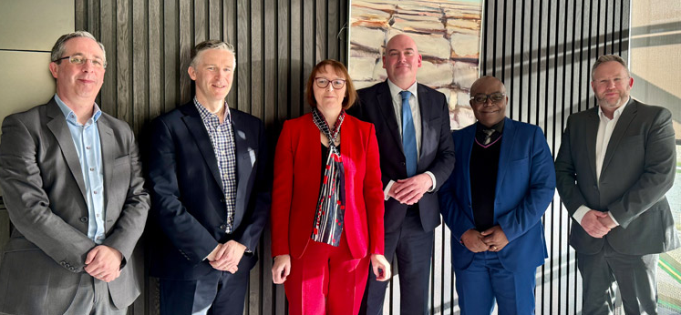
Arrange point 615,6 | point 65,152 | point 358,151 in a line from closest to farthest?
point 65,152 → point 358,151 → point 615,6

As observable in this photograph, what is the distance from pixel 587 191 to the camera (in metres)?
3.62

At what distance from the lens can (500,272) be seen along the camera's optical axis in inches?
131

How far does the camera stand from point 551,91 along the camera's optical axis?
4.60m

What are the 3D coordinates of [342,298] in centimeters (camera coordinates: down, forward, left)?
(87, 296, -1)

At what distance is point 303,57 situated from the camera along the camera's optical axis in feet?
12.1

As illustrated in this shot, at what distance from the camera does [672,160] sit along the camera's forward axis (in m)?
3.37

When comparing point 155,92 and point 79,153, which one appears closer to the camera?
point 79,153

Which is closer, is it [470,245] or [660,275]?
[470,245]

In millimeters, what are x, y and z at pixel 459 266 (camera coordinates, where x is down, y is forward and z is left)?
(788, 3468, -857)

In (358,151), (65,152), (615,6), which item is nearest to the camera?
(65,152)

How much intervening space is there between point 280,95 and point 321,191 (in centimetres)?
97

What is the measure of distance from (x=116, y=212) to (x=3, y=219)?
855 millimetres

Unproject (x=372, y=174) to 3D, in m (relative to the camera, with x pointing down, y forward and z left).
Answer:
(0.11, 3.09, -0.21)

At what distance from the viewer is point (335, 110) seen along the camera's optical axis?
3.12 metres

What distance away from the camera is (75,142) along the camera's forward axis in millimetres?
2565

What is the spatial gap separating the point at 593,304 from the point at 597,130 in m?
1.32

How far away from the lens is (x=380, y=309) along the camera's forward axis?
10.6ft

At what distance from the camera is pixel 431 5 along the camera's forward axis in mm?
4032

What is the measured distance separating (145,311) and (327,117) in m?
1.82

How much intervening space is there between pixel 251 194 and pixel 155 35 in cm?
127

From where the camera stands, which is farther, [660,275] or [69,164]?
[660,275]

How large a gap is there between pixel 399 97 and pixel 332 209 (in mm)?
1002
